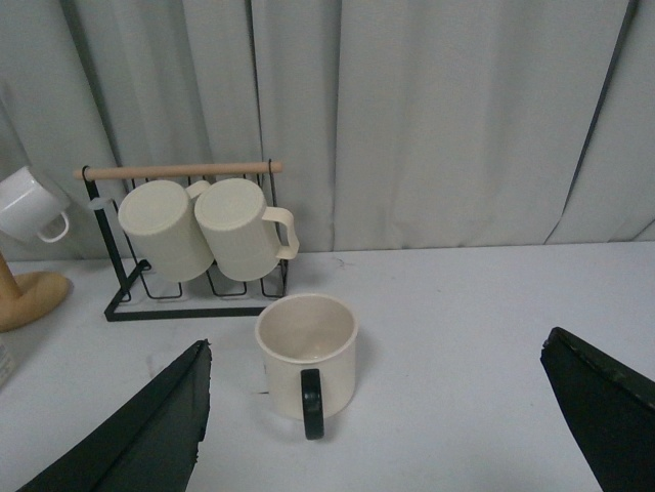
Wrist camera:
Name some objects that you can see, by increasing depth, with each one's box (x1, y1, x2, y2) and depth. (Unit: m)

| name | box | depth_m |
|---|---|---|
| white mug | [194, 178, 299, 282] | 0.419 |
| white mug | [119, 180, 214, 282] | 0.419 |
| white mug | [256, 294, 358, 439] | 0.443 |
| white mug | [0, 166, 70, 243] | 0.479 |
| black metal dish rack | [79, 160, 289, 322] | 0.482 |
| gray curtain | [0, 0, 655, 259] | 0.514 |
| wooden mug stand | [0, 252, 70, 332] | 0.543 |

